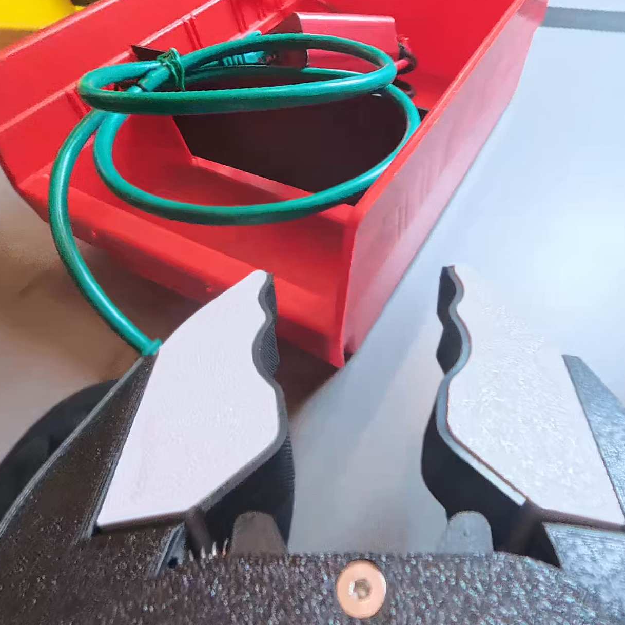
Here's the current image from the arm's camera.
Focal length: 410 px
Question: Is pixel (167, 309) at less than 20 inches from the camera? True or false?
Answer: True.

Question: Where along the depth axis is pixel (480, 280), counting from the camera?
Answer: 4.4 inches.

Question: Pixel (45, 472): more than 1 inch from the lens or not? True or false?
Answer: True.

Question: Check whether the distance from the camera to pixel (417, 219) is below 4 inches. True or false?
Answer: False.

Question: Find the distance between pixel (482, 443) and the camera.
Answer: 2.7 inches.

